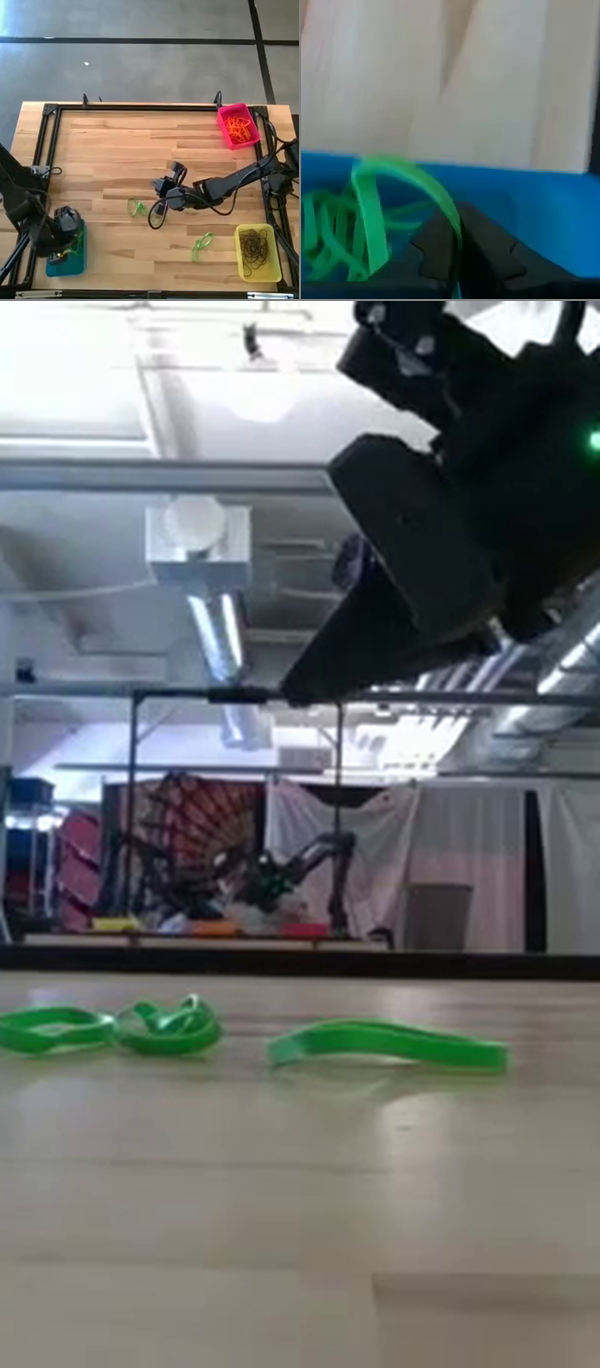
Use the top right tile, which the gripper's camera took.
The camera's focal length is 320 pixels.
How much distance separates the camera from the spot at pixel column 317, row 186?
176 millimetres
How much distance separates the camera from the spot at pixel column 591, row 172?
255 millimetres
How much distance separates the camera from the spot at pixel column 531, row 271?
61 millimetres
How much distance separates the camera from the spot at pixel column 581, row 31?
262 millimetres
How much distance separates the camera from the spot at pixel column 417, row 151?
203 millimetres
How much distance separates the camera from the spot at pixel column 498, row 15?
233 millimetres
